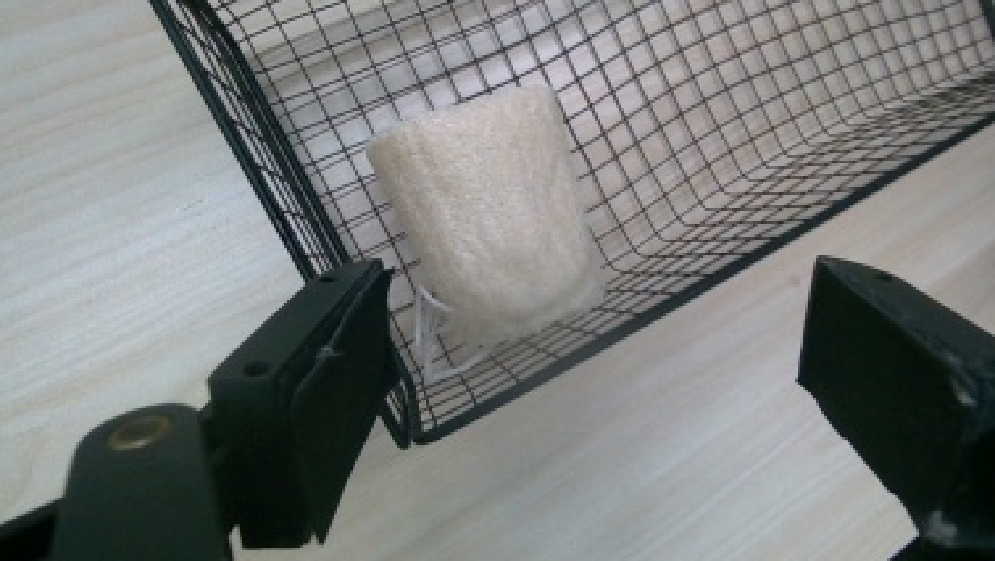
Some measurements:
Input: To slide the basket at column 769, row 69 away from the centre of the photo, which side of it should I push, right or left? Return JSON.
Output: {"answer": "left"}
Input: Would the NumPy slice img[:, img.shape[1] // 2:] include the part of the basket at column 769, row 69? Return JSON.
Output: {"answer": "yes"}
